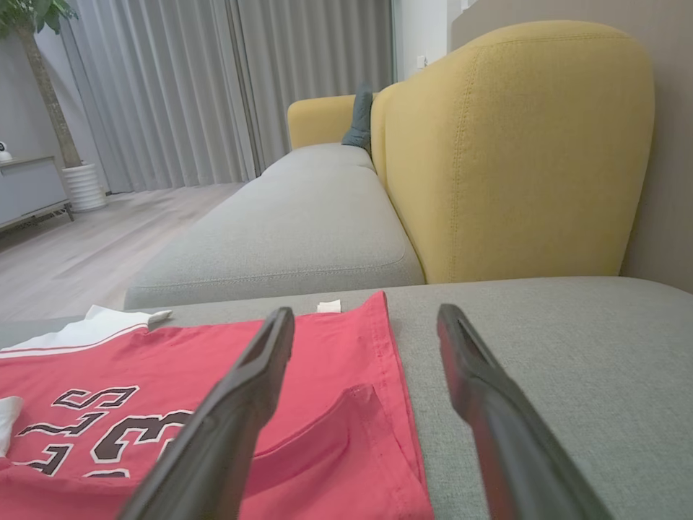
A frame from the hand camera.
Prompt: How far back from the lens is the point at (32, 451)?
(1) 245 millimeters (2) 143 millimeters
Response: (1)

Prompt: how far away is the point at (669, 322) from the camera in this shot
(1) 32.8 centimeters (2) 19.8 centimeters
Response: (1)

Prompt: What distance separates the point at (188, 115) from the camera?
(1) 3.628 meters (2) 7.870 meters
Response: (1)

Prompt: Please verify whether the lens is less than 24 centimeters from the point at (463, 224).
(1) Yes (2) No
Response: (2)

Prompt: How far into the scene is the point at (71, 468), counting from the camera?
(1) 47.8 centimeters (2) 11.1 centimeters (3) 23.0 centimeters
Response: (3)

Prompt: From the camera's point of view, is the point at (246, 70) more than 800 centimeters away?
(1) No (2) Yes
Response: (1)

